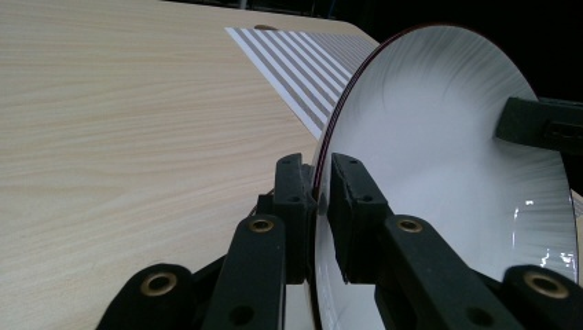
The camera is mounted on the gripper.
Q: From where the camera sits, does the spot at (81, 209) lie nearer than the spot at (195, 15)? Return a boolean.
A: true
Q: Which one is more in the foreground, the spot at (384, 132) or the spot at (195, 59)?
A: the spot at (384, 132)
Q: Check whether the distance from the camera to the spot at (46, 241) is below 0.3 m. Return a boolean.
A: true
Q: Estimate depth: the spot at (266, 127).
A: 0.299 m
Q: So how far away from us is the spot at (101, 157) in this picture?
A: 0.218 m
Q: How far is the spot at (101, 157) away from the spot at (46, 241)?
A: 0.070 m
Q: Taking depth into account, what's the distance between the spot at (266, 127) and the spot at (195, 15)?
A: 0.265 m
